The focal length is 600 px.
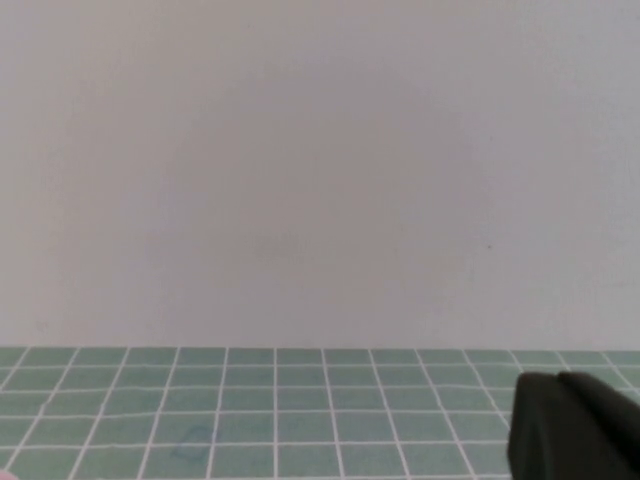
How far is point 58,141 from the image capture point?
540mm

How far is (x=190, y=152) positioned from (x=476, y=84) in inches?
10.36

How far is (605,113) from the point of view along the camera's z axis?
1.832ft

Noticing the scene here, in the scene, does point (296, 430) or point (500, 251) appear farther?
point (500, 251)

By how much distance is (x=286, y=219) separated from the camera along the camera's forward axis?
58.0cm

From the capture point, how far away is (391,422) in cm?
52.0

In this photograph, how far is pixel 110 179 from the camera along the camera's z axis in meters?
0.556

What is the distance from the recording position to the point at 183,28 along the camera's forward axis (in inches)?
20.02

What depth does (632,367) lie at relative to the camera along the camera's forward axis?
622mm

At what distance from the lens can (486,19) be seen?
52.2 centimetres

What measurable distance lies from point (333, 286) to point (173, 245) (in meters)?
0.164

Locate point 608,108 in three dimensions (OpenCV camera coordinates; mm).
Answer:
(271, -129, 557)

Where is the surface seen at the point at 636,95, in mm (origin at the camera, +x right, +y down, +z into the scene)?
(295, -140, 555)

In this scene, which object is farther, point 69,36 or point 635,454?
point 69,36

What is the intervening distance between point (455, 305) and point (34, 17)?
471 mm

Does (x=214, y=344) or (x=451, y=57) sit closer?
(x=451, y=57)

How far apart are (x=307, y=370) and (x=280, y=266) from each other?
106 mm

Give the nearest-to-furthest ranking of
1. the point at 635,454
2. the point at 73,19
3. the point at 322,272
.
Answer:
the point at 635,454, the point at 73,19, the point at 322,272

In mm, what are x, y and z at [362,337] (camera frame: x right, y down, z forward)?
(53, 94, 637)

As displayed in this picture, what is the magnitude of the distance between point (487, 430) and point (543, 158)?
0.255m

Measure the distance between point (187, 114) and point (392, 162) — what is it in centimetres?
19.1

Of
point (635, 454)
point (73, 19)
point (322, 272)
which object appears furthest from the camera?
point (322, 272)

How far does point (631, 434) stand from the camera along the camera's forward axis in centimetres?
8.8
